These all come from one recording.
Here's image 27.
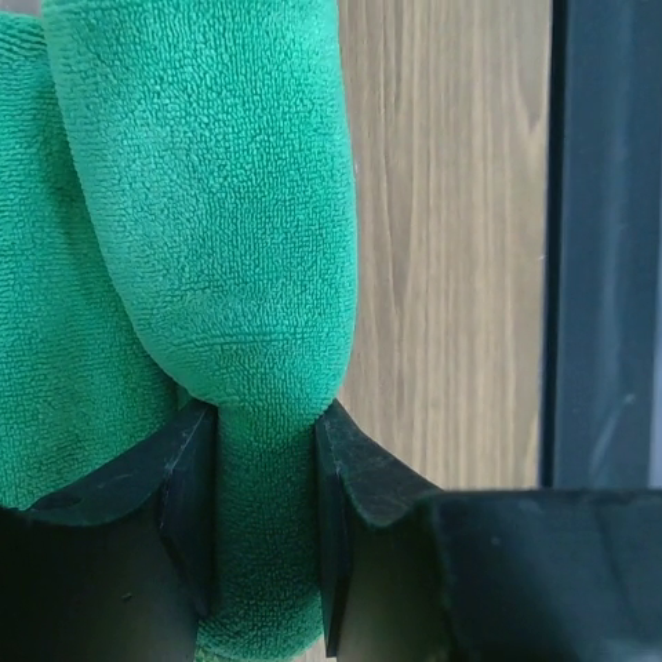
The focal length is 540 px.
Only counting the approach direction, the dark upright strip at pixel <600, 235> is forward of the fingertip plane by 0.16 metres.
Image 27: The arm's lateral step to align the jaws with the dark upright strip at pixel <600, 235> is 0.19 metres right.
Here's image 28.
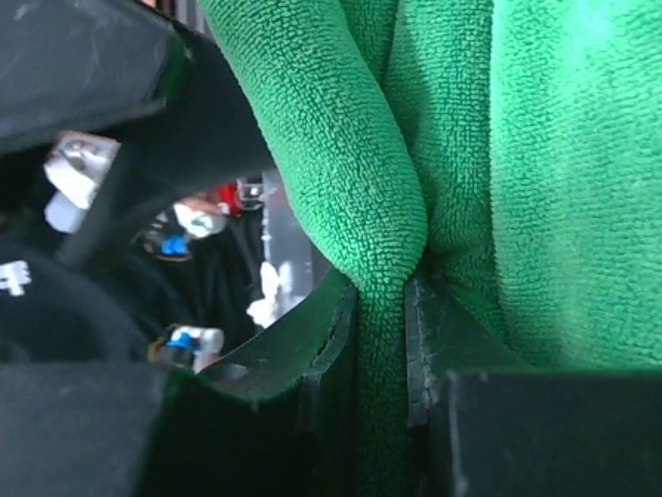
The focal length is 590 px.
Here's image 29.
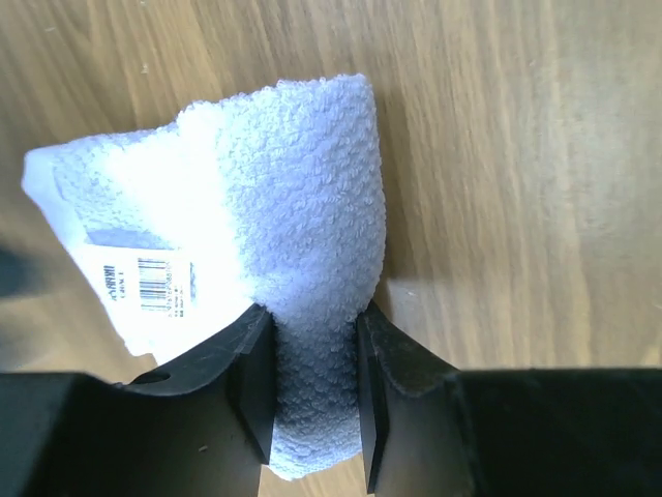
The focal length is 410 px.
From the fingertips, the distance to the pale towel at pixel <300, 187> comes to 0.05 metres.
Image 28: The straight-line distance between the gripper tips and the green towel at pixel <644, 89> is 0.08 metres.
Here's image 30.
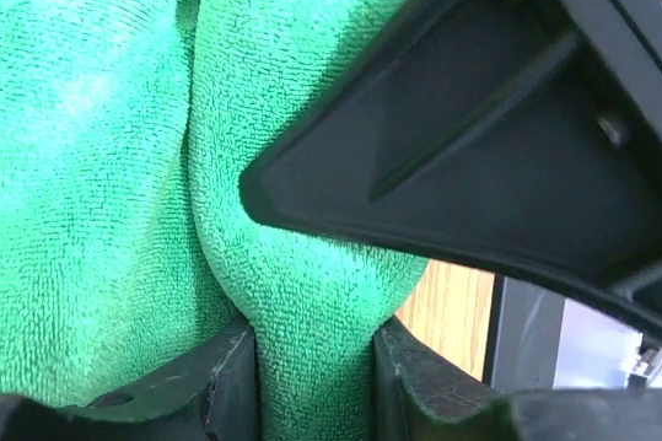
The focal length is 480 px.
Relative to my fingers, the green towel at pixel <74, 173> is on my left.
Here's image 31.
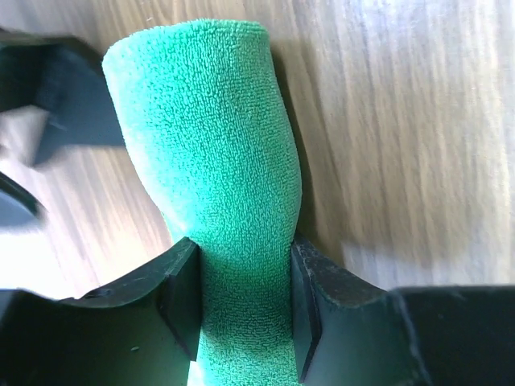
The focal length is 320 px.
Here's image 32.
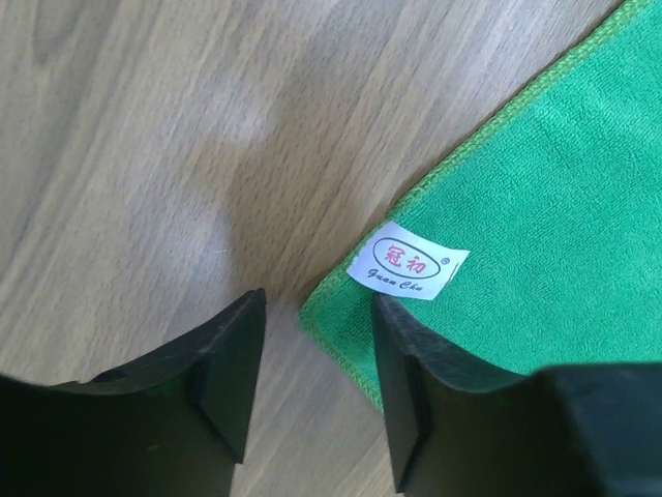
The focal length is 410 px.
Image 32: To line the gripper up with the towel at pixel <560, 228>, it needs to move 0.09 metres right.
